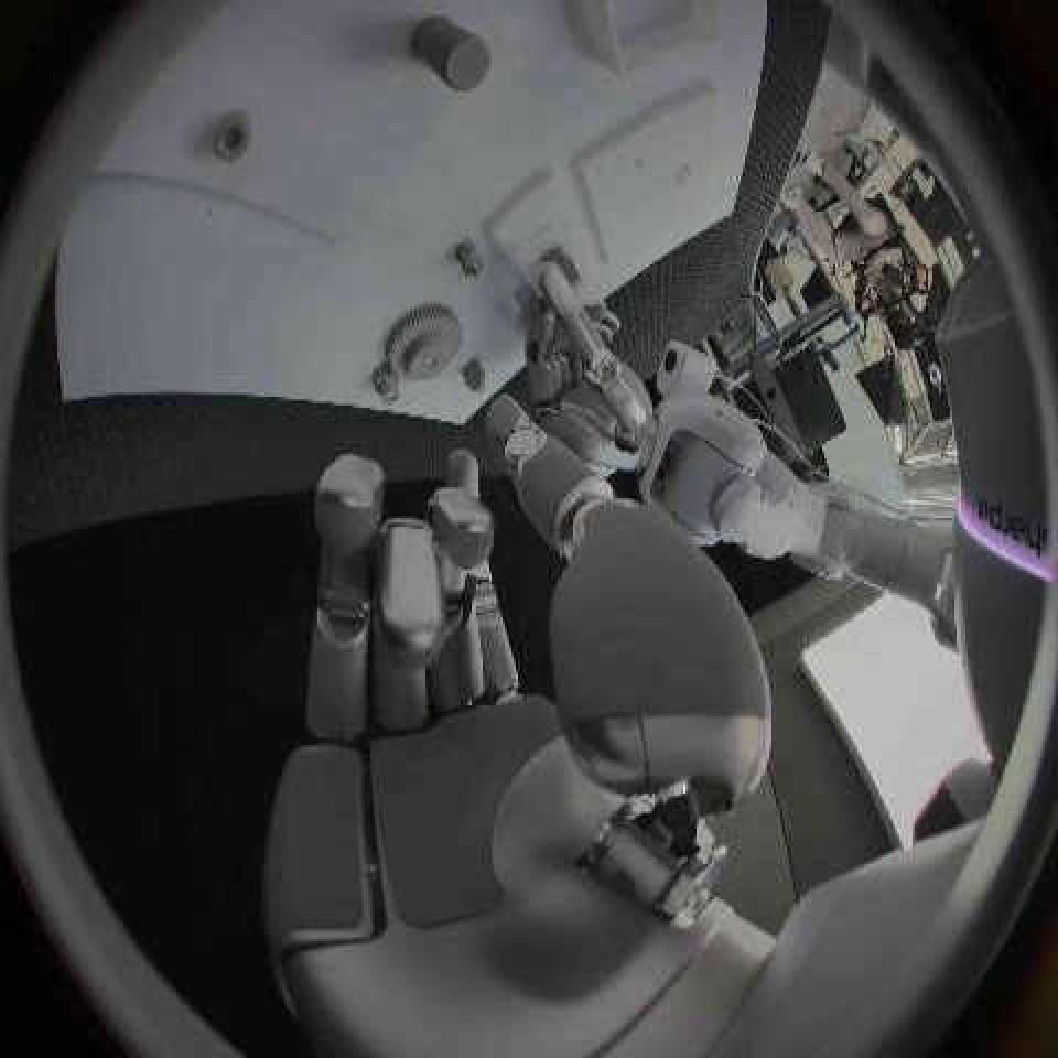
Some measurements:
(1) Is the small toothed gear's width under 2.9 centimetres?
Solution: No
(2) Tell me the distance between the camera and the small toothed gear. No need to be exact. Don't use digits.
Solution: Nineteen centimetres
